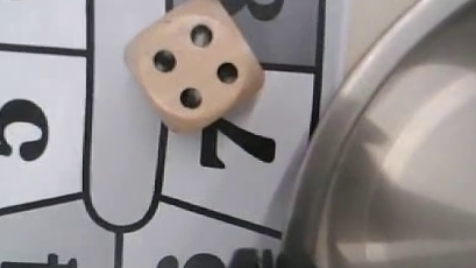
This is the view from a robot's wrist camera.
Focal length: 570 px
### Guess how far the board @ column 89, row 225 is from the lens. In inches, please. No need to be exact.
About 7 in.

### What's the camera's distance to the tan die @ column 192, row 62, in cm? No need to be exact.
About 14 cm.

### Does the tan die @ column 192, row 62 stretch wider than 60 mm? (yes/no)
No.

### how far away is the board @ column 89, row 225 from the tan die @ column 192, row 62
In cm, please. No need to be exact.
About 7 cm.

